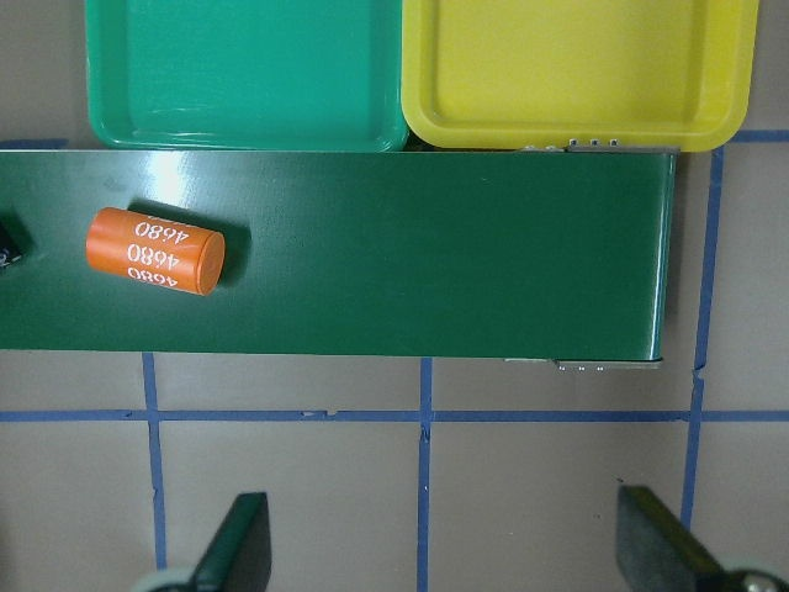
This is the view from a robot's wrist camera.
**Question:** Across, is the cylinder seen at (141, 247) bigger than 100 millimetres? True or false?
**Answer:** False

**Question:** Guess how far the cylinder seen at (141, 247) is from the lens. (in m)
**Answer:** Roughly 0.395 metres.

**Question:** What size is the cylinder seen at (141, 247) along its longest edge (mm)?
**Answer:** Somewhere around 92 millimetres.

